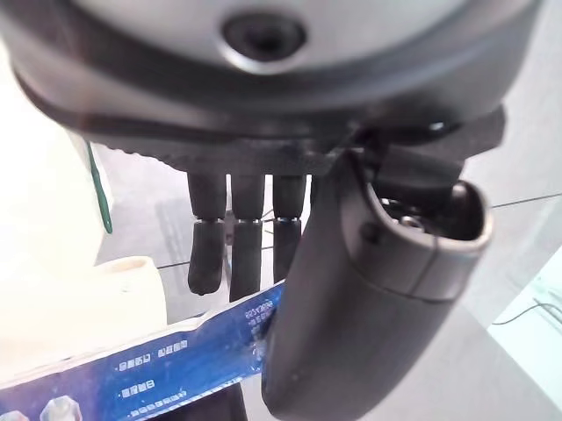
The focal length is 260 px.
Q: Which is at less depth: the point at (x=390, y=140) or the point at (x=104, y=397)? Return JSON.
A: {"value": "point at (x=390, y=140)"}
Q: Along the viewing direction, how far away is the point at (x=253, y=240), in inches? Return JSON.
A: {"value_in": 6.1}
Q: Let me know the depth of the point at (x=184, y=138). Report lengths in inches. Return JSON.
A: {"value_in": 2.1}
